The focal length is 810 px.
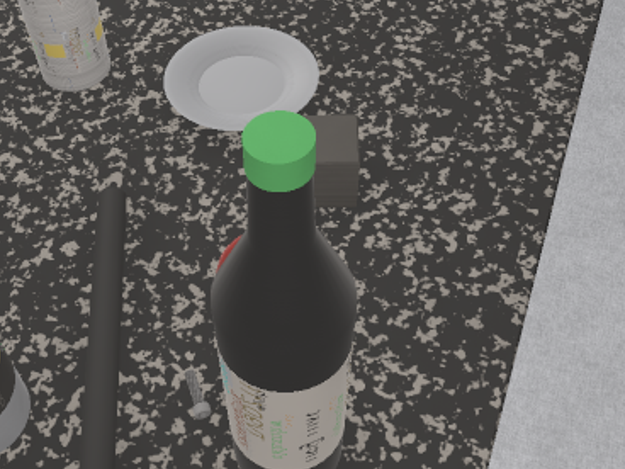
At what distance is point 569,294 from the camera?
139.3 centimetres

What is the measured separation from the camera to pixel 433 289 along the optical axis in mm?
648

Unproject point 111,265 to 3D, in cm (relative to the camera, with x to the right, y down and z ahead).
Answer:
(-15.8, 2.5, 62.7)

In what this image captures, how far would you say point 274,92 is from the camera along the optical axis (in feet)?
2.556

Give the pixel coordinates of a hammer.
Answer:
(99, 418)

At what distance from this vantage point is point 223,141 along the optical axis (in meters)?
0.744

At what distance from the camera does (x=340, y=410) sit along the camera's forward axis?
1.585 ft

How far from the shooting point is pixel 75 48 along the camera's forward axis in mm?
740

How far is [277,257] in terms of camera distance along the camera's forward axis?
36.8cm

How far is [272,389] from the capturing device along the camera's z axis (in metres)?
0.424

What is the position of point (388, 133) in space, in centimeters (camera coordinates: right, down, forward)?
(6.8, -9.2, 75.2)
